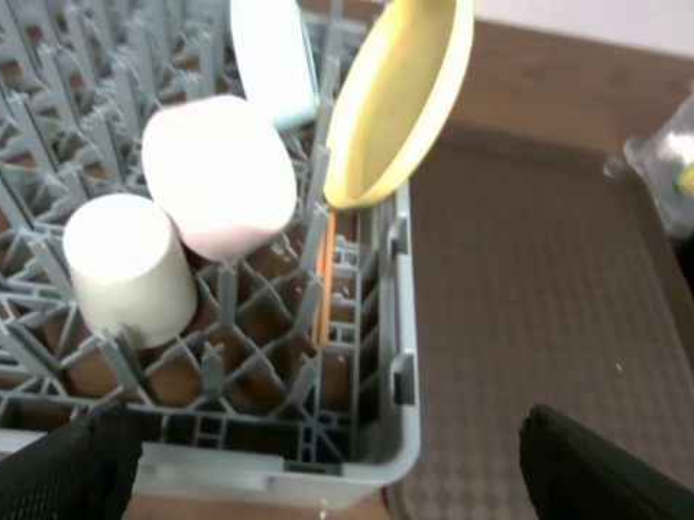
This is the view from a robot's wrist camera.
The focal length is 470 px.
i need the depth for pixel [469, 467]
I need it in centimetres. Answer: 33.8
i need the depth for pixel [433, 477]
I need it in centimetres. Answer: 32.9
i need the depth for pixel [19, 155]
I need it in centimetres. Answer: 38.1
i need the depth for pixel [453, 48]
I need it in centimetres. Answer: 27.5
